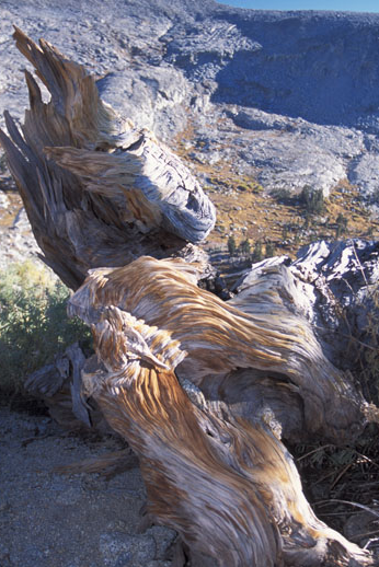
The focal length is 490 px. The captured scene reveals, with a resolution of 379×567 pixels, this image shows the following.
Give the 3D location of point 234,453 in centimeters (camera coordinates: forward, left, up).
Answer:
(297, -27, -102)

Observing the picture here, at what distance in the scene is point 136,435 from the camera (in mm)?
3165

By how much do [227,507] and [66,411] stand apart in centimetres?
270

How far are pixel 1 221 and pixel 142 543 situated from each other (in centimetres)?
2277

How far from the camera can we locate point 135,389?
121 inches

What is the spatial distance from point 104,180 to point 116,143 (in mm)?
372

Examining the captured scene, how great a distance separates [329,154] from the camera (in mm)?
46341

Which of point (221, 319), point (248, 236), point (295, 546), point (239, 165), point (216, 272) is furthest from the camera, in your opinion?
point (239, 165)

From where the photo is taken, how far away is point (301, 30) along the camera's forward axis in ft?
249

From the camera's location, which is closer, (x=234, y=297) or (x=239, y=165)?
(x=234, y=297)

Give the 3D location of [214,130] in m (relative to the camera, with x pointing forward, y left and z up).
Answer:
(51.81, -2.60, 16.15)

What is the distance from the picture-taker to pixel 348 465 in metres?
3.23

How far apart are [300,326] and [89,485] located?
2.00 m

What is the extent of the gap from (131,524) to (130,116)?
149 feet

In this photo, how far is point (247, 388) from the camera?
11.3 ft

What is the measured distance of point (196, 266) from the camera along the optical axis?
14.0ft

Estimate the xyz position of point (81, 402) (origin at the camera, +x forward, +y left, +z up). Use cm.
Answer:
(471, 103, -113)

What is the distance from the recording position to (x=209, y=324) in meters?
3.31

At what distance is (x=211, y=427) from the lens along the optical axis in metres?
3.06

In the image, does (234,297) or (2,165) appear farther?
(2,165)

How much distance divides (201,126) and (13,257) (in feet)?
127

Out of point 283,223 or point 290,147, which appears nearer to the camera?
point 283,223

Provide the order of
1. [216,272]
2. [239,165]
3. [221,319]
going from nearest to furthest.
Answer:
[221,319] < [216,272] < [239,165]
